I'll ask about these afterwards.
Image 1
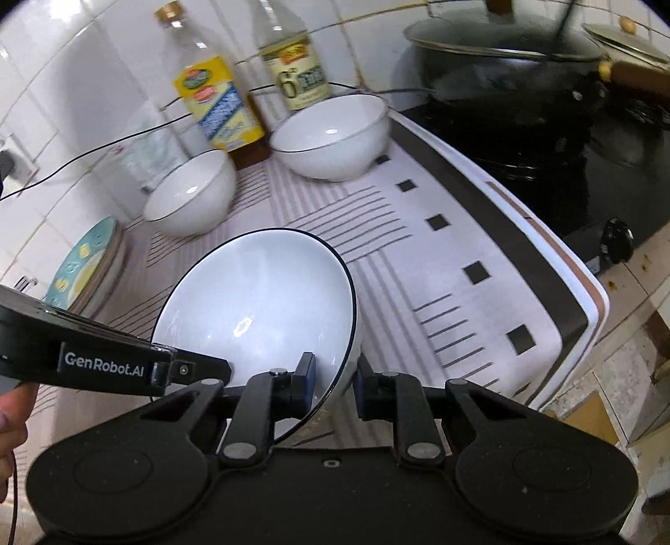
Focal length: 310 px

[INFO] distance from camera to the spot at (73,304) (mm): 282
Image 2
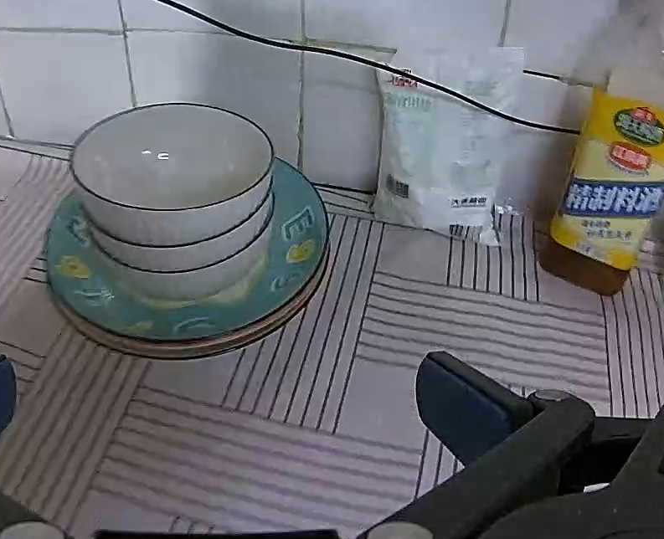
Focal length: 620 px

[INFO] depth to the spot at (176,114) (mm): 377
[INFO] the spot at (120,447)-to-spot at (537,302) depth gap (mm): 102
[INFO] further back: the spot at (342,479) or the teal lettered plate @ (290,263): teal lettered plate @ (290,263)
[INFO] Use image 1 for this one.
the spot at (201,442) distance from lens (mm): 66
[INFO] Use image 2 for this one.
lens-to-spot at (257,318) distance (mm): 361
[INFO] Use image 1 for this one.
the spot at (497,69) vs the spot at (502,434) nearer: spot at (502,434)
